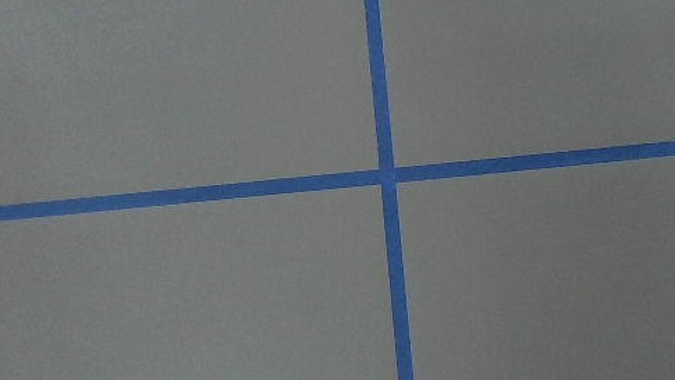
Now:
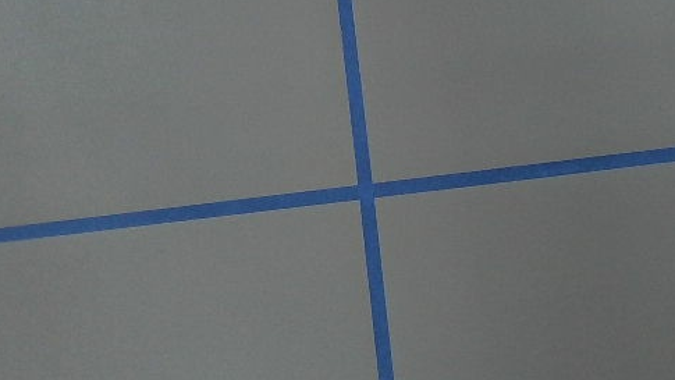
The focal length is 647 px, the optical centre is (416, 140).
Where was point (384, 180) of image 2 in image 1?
[407, 165]
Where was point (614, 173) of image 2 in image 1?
[643, 163]
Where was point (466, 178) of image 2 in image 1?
[491, 165]
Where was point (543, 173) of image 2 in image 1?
[570, 161]
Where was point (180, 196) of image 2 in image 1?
[195, 176]
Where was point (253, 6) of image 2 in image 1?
out of view
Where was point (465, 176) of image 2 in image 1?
[489, 162]
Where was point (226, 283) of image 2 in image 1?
[241, 266]
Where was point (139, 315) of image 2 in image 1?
[152, 296]
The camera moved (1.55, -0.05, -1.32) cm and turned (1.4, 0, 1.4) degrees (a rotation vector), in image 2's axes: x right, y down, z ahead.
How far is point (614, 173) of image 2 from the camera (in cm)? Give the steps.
Same point in image 1: (643, 163)
Lens distortion: small
Without the rotation = (643, 163) rotated by (-1.4, 0, -1.4) degrees = (644, 173)
Shift in x = 644 − 614 = 30 px
Pixels from centre = 644 − 416 = 228 px
Depth = (focal length × move right − pixels from centre × move ahead) / shift = (647 × 1.55 − 228 × (-1.32)) / 30 = (1002.85 − (-300.96)) / 30 = 1303.81 / 30 = 43.5 cm
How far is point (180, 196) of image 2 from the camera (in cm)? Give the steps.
Same point in image 1: (195, 176)
Lens distortion: small
Without the rotation = (195, 176) rotated by (-1.4, 0, -1.4) degrees = (196, 197)
Shift in x = 196 − 180 = 16 px
Pixels from centre = 196 − 416 = -220 px
Depth = (focal length × move right − pixels from centre × move ahead) / shift = (647 × 1.55 − (-220) × (-1.32)) / 16 = (1002.85 − 290.4) / 16 = 712.45 / 16 = 44.5 cm
